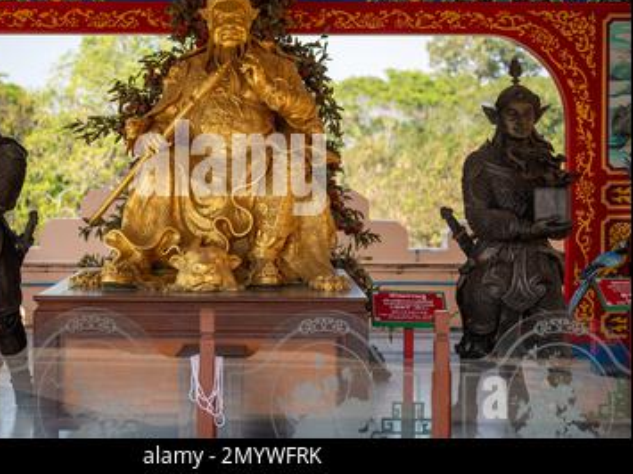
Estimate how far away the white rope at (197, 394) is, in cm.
519.5
